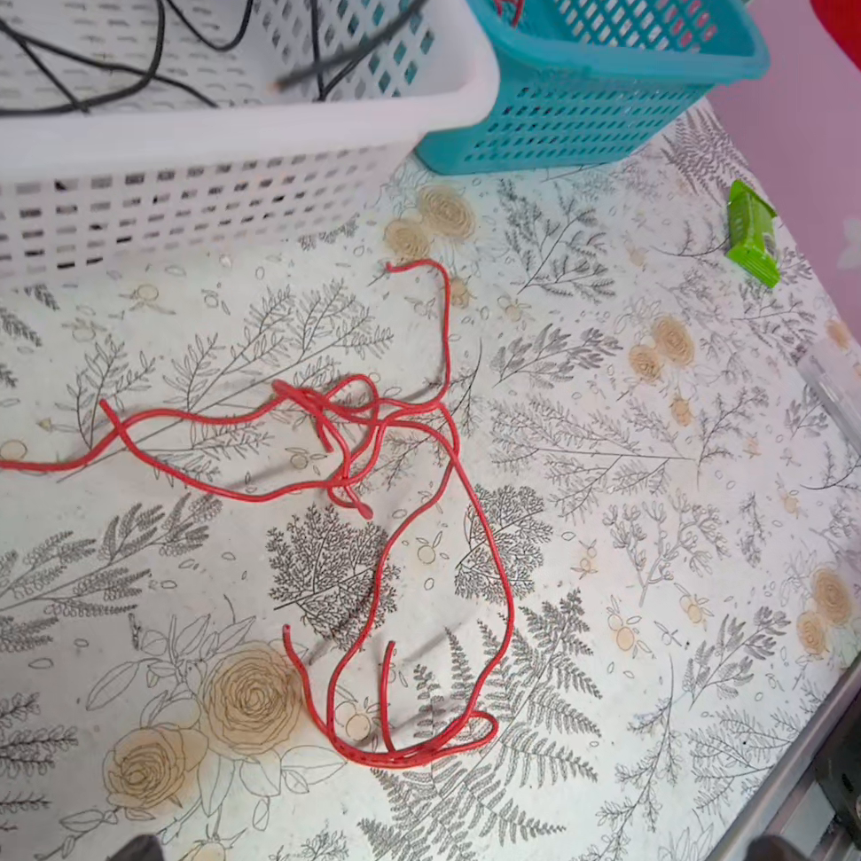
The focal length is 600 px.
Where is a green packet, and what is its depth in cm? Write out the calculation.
Location: (748, 210)
Edges: (748, 186), (754, 276)
Size in the image = sqrt((754 - 748)^2 + (276 - 186)^2) = 90 px
True size ≈ 7.6 cm
Depth = focal length * true size / size in the image = 600 * 7.6 / 90 = 50.7 cm
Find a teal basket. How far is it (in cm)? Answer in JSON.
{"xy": [566, 111], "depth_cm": 34.1}
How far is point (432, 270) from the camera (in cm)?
34.1
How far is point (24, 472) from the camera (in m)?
0.223
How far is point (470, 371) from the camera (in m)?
0.330
